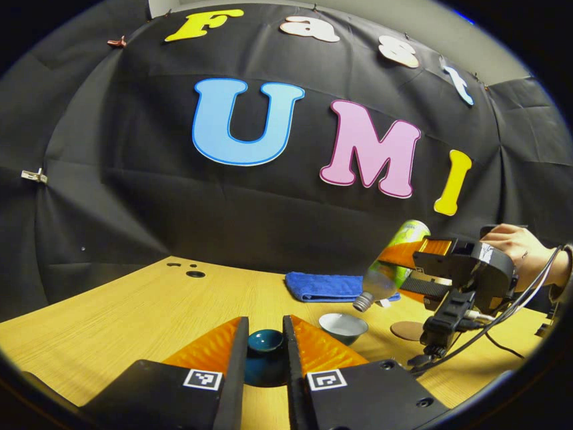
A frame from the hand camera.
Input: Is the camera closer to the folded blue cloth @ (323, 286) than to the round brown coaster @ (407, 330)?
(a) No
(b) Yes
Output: a
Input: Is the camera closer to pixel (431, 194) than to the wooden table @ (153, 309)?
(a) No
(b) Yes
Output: a
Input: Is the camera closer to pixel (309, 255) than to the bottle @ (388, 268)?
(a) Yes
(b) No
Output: b
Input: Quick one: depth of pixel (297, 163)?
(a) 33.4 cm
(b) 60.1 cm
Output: b
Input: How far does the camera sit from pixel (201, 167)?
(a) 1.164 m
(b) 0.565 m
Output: b
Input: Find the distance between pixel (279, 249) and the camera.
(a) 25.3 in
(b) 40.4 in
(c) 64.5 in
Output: a
